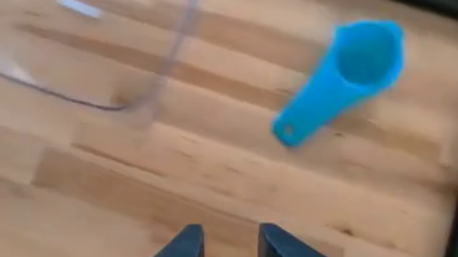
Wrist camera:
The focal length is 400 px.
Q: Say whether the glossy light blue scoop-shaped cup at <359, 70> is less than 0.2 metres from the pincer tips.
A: no
